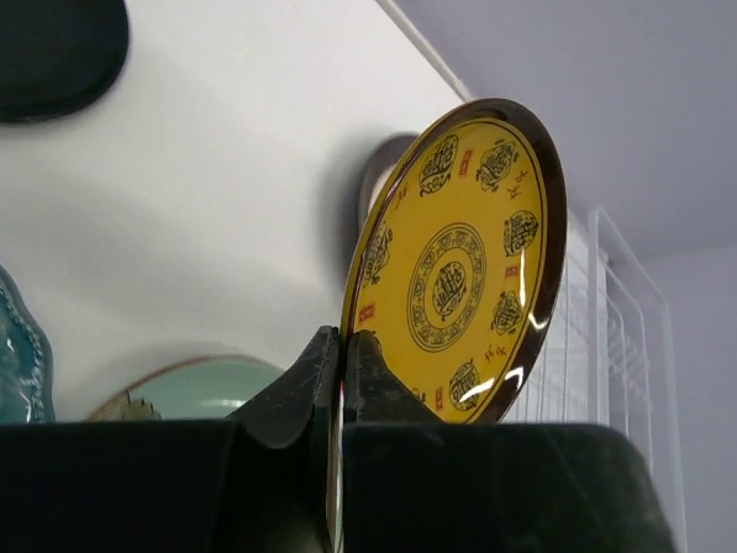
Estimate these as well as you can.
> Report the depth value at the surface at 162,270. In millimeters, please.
296mm.
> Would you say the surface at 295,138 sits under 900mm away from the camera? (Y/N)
Y.
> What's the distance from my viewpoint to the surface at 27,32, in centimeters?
25.8cm.
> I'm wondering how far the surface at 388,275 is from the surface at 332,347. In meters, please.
0.053m.
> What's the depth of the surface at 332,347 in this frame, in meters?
0.124m.
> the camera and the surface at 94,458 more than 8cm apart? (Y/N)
N.
